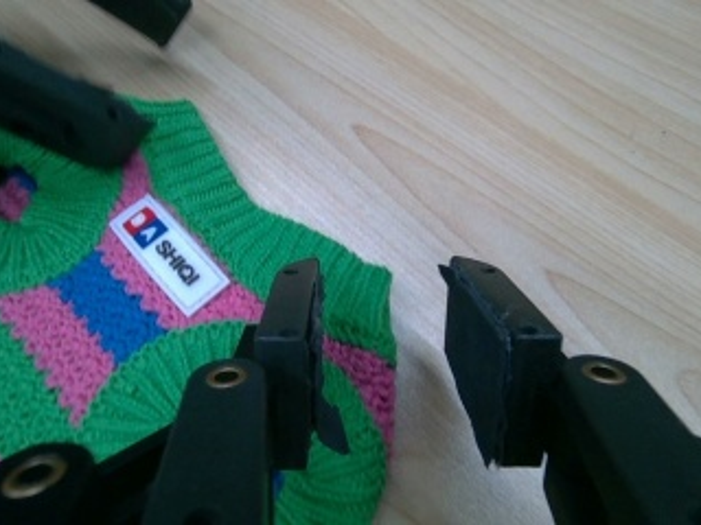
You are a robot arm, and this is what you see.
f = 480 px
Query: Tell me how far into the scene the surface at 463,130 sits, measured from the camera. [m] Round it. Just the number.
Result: 0.16
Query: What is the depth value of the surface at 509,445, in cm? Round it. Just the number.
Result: 7
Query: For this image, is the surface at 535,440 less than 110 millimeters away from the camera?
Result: Yes
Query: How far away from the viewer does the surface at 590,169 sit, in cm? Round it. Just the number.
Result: 15
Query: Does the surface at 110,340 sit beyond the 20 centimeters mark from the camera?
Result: No
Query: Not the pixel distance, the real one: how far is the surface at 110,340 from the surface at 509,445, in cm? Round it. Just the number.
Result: 10
